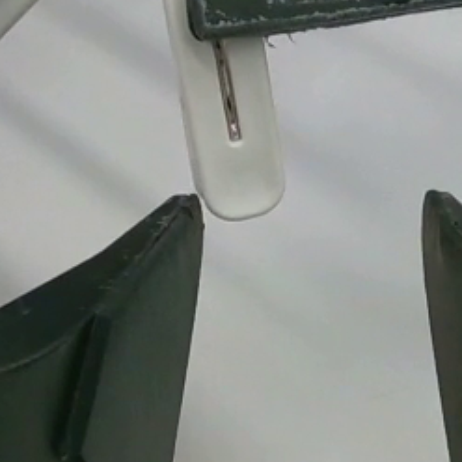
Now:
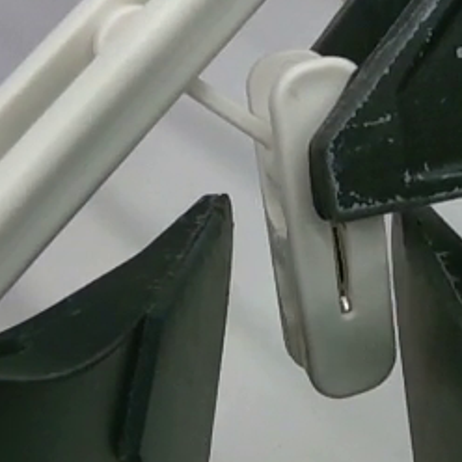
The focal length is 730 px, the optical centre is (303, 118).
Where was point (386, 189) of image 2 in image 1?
moved
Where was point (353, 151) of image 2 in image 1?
moved
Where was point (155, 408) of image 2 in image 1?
on the gripper
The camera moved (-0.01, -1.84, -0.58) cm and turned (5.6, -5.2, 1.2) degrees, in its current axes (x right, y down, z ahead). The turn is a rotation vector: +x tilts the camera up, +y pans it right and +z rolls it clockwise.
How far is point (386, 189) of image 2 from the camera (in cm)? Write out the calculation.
Match in image 1: it moved, so can't triangulate
Depth ≈ 10.6 cm
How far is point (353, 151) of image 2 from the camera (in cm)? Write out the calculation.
Match in image 1: it moved, so can't triangulate
Depth ≈ 10.5 cm
